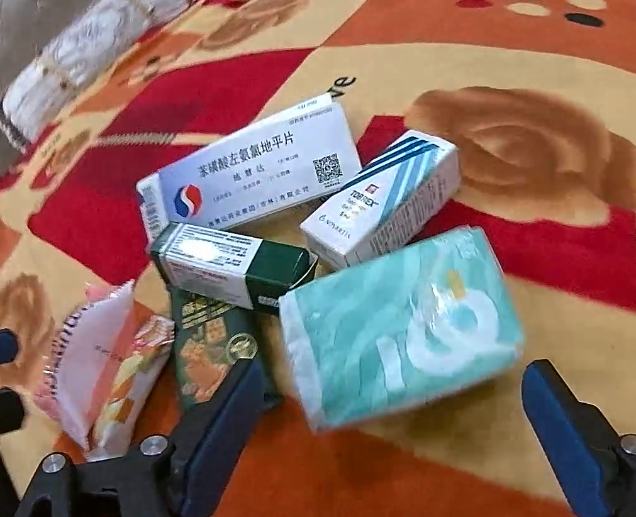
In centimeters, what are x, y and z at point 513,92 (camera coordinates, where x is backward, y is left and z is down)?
(-20.2, -11.7, -10.4)

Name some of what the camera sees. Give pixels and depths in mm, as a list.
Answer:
- teal tissue pack (403, 320): 122 mm
- blue-striped box (384, 200): 150 mm

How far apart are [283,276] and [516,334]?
0.091 metres

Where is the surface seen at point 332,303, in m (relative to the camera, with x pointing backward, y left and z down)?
(-0.135, -0.005, 0.016)

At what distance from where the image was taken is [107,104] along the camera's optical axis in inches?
23.36

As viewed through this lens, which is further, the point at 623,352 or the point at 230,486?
the point at 230,486

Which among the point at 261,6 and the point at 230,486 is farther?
the point at 261,6

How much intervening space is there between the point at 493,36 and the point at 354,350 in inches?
10.39

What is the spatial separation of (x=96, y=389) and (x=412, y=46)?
31.7cm

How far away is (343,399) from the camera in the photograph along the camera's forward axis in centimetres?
12.0

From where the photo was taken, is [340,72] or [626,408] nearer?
[626,408]

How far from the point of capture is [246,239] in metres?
0.169

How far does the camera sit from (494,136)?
18.8 centimetres

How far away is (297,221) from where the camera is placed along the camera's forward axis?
20.2 centimetres

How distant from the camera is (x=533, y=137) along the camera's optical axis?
17.8cm

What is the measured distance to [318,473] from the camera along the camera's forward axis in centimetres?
13.2

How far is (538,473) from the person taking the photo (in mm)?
103

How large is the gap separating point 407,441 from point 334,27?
0.356 meters
